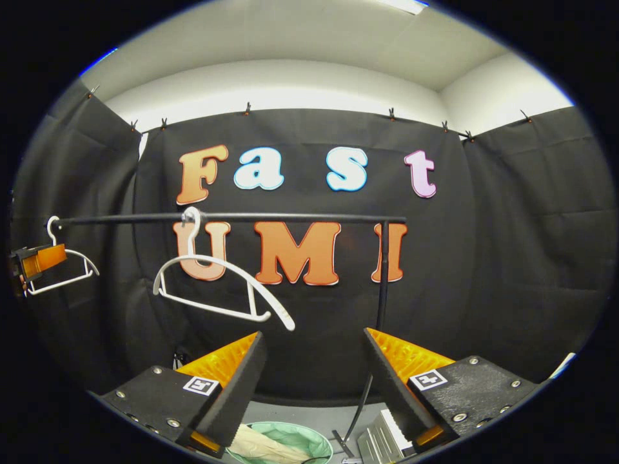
So how far away from us is the spot at pixel column 397, row 153 in this picture?

100.0 cm.

Which one's nearer, the spot at pixel column 275, row 86 or the upright post at column 384, row 276?

That would be the upright post at column 384, row 276.

What's the camera depth reading for the dark clothes rail at column 229, row 216?

36.9 cm or so.

Which is more close to camera, the spot at pixel column 324, row 287 or the spot at pixel column 265, row 95?

The spot at pixel column 324, row 287, I think.

In this picture, how far from the camera is the spot at pixel column 214, row 319?

Its depth is about 91.7 cm.

